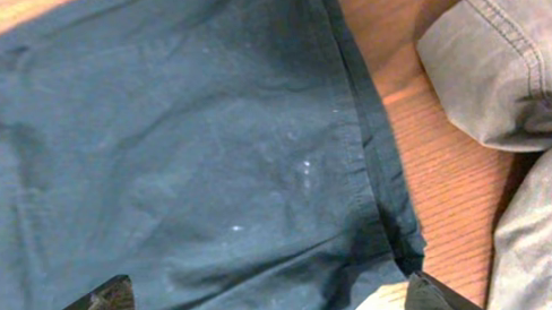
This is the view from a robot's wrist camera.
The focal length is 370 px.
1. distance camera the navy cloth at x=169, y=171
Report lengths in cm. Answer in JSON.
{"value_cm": 27.8}
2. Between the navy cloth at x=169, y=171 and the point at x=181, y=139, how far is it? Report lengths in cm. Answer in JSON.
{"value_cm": 2.6}
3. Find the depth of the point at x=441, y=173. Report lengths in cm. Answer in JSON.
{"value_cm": 25.9}
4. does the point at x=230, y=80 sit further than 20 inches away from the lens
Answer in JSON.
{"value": false}
